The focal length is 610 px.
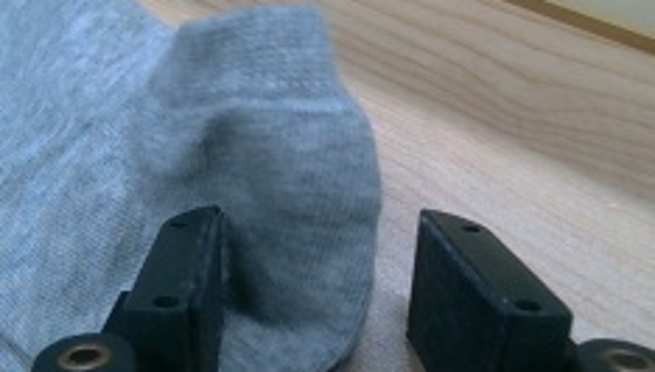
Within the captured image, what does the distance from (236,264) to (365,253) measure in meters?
0.02

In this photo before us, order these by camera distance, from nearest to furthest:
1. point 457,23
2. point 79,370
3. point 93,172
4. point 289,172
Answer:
point 79,370 < point 289,172 < point 93,172 < point 457,23

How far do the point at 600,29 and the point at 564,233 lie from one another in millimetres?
57

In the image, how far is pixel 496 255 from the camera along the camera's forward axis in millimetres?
82

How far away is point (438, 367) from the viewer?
0.09 m

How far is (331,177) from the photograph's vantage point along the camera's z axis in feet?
0.28

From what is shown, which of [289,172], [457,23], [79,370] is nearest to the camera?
[79,370]

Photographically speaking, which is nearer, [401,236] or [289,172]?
[289,172]

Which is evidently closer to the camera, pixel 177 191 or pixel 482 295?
pixel 482 295

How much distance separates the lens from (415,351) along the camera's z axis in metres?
0.10

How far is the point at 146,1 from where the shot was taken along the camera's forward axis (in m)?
0.17

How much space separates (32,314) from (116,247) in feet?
0.06

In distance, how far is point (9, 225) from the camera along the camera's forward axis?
0.11 metres

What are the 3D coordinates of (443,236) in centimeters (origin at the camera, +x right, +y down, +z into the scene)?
(1.6, 0.7, 8.8)

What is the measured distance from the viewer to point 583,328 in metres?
0.11

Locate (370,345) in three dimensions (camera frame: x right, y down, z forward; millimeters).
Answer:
(7, 27, 103)

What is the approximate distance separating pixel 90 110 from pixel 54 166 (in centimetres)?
1.4

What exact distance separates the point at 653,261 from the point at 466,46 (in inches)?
2.54

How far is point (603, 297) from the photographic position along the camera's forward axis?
0.371ft

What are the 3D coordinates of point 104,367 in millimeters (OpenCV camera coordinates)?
(-23, 19, 59)

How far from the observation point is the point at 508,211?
4.89 inches

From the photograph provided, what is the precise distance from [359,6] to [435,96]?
0.04 m

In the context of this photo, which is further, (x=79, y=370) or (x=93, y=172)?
(x=93, y=172)
